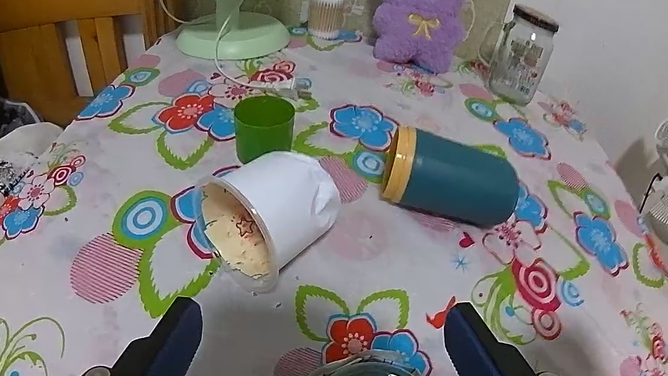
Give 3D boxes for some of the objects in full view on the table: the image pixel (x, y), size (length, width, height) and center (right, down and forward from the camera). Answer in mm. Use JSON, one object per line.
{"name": "white paper cup", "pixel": [293, 202], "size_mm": [80, 60, 70], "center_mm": [-42, 23, 223]}

